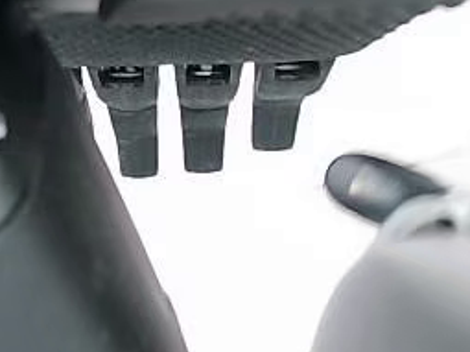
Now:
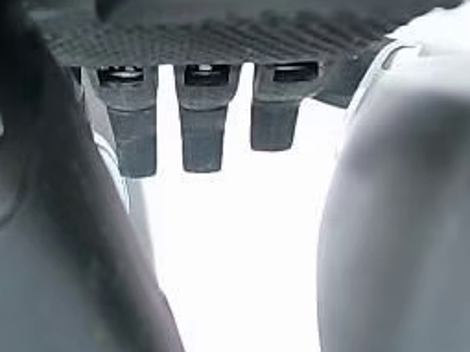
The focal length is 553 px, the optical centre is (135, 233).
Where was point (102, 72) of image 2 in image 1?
on the gripper
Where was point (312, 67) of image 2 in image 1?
on the gripper
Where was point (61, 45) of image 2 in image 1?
on the gripper
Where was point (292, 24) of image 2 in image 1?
on the gripper
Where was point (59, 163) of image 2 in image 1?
on the gripper
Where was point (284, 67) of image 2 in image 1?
on the gripper
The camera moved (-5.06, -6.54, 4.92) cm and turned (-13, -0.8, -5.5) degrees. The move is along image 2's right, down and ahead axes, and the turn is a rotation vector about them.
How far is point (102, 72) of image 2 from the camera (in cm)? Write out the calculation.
Same point in image 1: it moves with the camera, so can't triangulate
Depth by eye: about 11.7 cm
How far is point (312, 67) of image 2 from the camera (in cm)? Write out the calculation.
Same point in image 1: it moves with the camera, so can't triangulate
Depth by eye: about 11.7 cm
